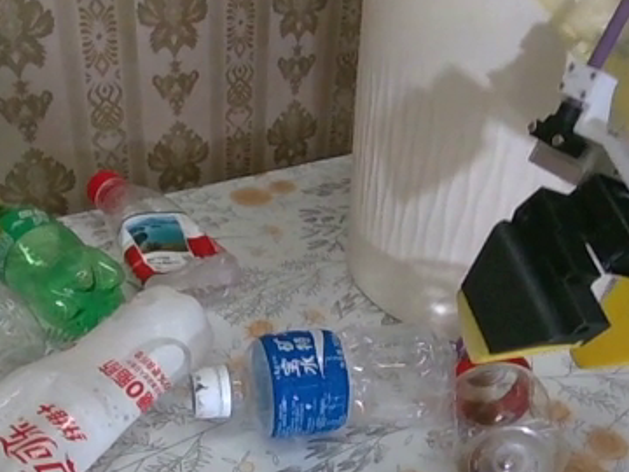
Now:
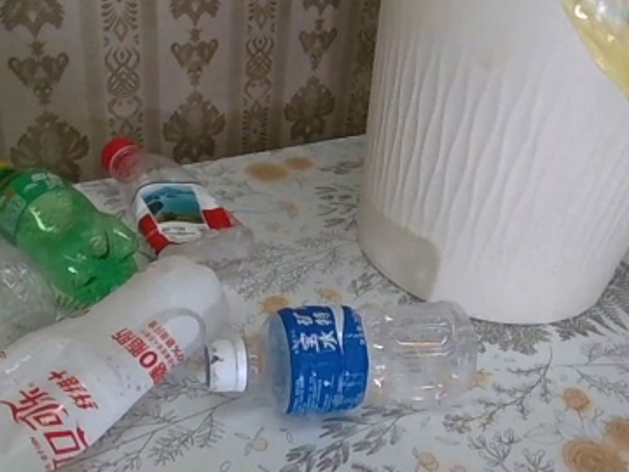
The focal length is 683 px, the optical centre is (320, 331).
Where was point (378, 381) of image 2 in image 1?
[360, 402]
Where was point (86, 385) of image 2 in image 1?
[74, 417]
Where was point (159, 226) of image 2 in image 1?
[145, 257]
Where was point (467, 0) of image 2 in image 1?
[430, 31]
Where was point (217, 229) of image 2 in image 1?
[201, 257]
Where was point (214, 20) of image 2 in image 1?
[193, 51]
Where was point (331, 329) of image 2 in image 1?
[311, 354]
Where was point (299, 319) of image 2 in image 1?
[280, 345]
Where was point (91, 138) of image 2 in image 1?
[77, 172]
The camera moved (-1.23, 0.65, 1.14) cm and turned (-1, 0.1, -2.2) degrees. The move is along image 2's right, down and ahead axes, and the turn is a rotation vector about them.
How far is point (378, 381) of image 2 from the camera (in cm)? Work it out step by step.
Match in image 1: (360, 402)
Lens distortion: small
With the camera's turn undone = (360, 402) rotated by (1, -0.1, 2.2) degrees = (356, 391)
Disparity in x = 356 − 378 = -22 px
Pixels from centre = 356 − 320 = 36 px
Depth = (focal length × move right − pixels from centre × move ahead) / disparity = (683 × (-1.23) − 36 × 1.14) / (-22) = (-840.09 − 41.04) / (-22) = -881.13 / (-22) = 40.1 cm
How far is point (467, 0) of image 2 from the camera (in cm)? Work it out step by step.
Match in image 1: (430, 31)
Lens distortion: small
With the camera's turn undone = (430, 31) rotated by (1, -0.1, 2.2) degrees = (441, 21)
Disparity in x = 441 − 467 = -26 px
Pixels from centre = 441 − 320 = 121 px
Depth = (focal length × move right − pixels from centre × move ahead) / disparity = (683 × (-1.23) − 121 × 1.14) / (-26) = (-840.09 − 137.94) / (-26) = -978.03 / (-26) = 37.6 cm
